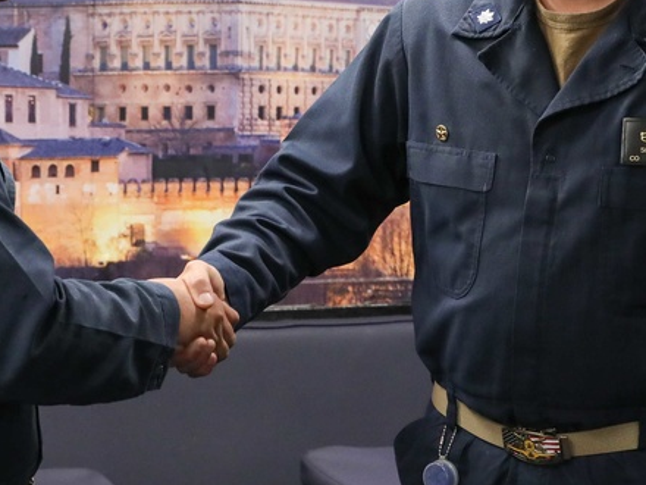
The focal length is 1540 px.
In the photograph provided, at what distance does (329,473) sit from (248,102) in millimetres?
990

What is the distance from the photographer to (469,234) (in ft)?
6.87

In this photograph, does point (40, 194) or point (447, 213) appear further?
point (40, 194)

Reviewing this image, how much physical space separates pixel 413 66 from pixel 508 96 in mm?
195

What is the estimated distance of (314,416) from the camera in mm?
3533

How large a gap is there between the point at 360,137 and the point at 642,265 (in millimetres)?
497

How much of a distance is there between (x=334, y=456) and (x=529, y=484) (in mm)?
1292

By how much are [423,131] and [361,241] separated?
0.26 m

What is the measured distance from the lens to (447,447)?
2.12 metres

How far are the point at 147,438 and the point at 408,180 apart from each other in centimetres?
133

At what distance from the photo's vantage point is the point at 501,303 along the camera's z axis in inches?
80.1

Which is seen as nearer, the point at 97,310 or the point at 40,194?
the point at 97,310

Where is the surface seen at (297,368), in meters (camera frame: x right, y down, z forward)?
(-0.06, 0.29, 3.54)

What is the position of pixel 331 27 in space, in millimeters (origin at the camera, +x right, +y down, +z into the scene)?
(20, -528, 3763)

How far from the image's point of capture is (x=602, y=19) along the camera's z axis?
211 centimetres

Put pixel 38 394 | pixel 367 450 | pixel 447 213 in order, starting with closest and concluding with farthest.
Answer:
pixel 38 394, pixel 447 213, pixel 367 450

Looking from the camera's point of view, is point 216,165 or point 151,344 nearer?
point 151,344

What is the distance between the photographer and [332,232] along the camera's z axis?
7.70 feet

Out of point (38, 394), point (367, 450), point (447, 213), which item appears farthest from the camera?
point (367, 450)

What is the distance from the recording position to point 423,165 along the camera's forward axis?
7.11ft

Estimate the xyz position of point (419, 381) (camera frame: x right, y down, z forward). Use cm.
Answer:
(23, 33, 364)

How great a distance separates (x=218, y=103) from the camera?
3661mm

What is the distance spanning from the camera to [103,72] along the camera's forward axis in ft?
11.6
